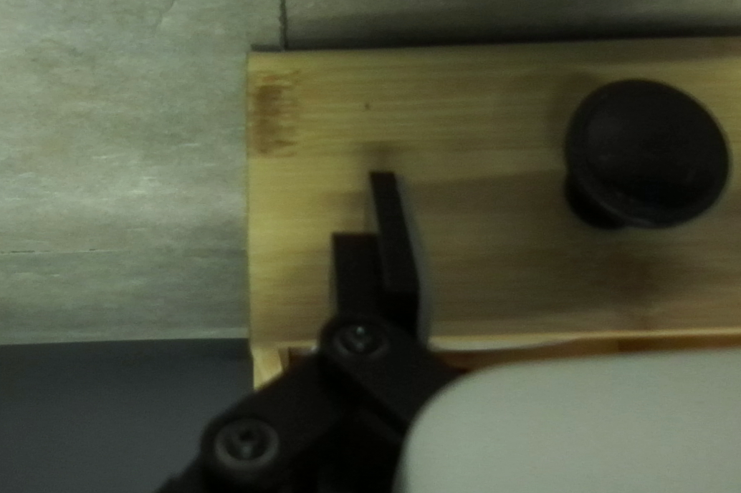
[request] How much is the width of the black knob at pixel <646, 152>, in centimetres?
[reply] 3.3
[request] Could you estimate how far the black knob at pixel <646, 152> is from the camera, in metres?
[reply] 0.158
